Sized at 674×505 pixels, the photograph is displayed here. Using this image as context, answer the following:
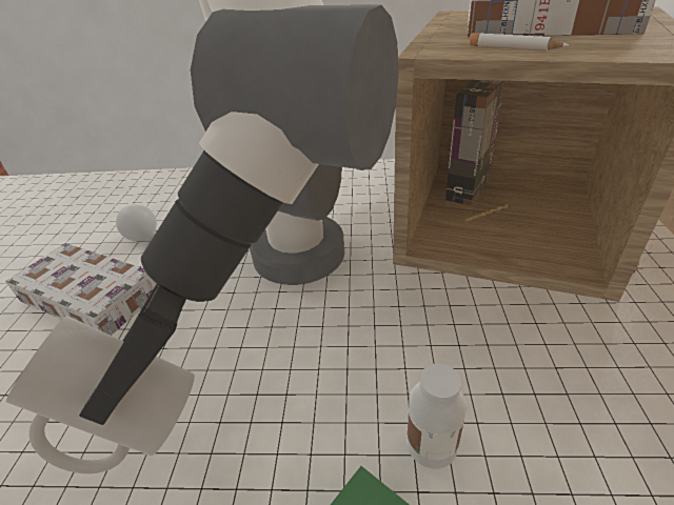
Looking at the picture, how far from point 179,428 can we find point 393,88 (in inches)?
14.01

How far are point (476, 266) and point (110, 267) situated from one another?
1.535 feet

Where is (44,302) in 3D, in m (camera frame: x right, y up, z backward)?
(-0.359, -0.061, -0.519)

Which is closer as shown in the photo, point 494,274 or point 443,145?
point 494,274

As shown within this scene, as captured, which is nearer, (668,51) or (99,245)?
(668,51)

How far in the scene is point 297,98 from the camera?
243 millimetres

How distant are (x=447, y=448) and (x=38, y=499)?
34.5 cm

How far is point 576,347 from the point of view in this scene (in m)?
0.44

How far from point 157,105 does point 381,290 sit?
0.93 meters

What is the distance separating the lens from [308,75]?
0.23m

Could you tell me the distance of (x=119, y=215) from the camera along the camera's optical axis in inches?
24.55

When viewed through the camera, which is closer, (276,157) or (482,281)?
(276,157)

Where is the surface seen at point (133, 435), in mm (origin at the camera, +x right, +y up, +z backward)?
(-151, -135, -313)

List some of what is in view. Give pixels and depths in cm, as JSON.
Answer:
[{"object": "marker", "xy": [515, 41], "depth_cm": 40.4}, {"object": "ball", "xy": [136, 222], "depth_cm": 62.0}, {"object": "box", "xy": [473, 139], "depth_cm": 57.9}]

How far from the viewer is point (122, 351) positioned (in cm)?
26.2

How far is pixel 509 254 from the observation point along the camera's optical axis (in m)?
0.54

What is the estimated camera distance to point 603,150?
0.59 metres

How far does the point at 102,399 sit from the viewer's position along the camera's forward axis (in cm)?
28.6
